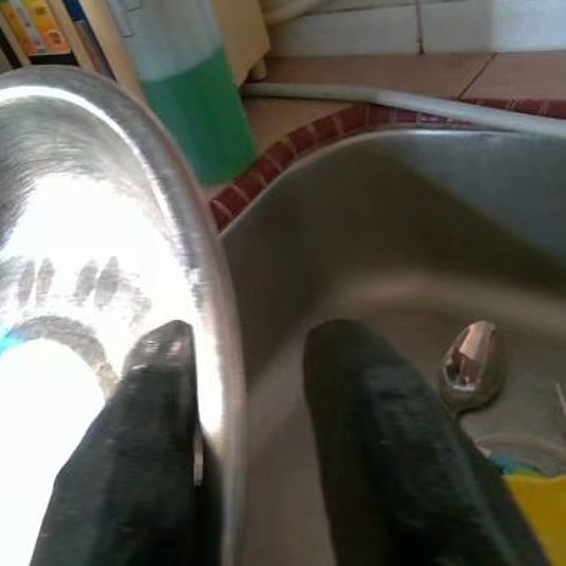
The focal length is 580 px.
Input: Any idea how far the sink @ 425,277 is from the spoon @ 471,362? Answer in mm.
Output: 75 millimetres
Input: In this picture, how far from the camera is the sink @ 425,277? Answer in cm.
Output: 43.2 centimetres
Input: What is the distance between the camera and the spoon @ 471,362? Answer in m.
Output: 0.388 metres
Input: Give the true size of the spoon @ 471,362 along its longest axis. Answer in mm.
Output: 59 millimetres
